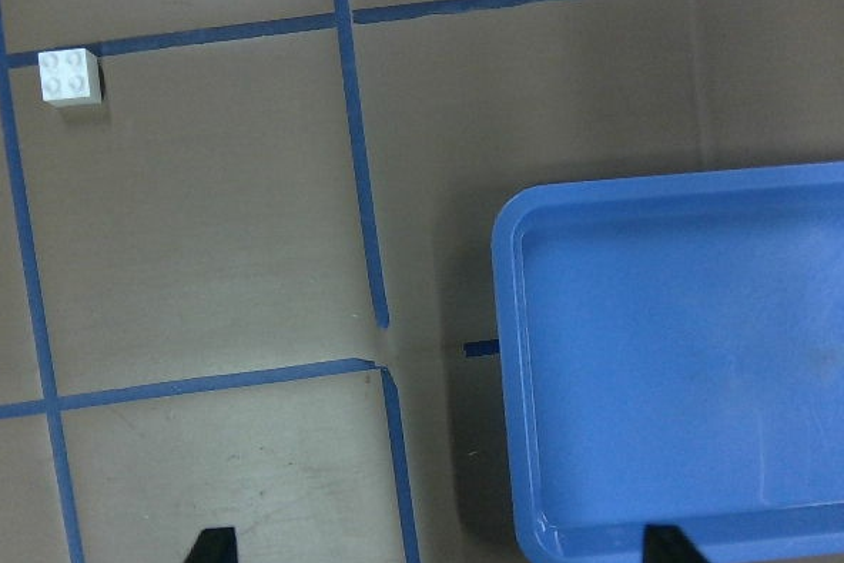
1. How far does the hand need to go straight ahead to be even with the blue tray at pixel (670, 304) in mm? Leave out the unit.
310
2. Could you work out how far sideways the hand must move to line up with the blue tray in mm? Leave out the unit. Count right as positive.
185
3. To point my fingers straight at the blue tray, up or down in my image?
up
